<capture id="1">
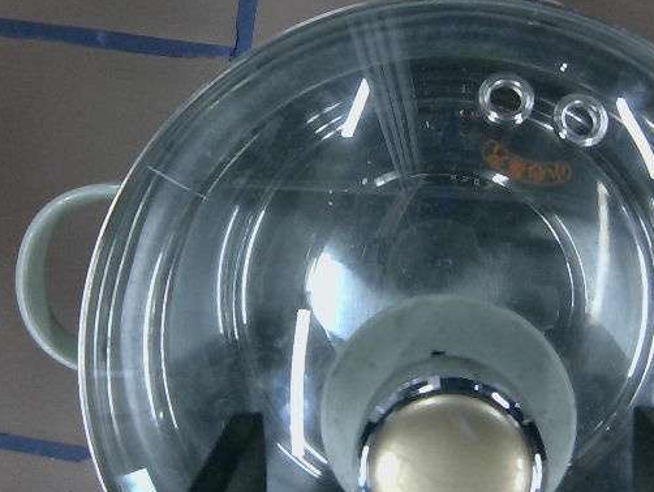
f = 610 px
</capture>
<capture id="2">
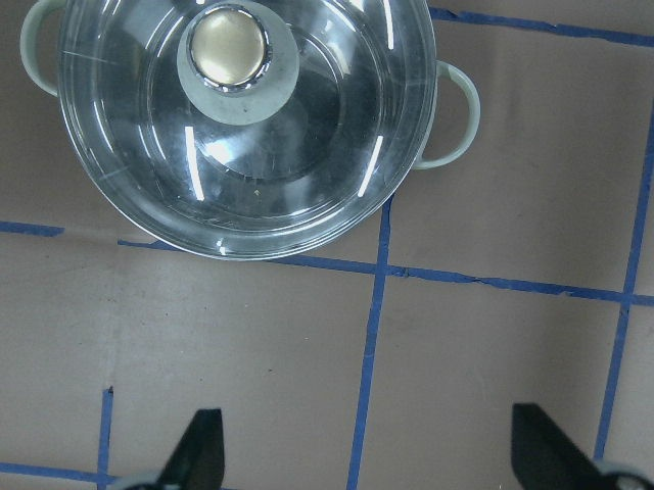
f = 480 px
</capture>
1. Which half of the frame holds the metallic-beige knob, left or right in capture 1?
right
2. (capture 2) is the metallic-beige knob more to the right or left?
left
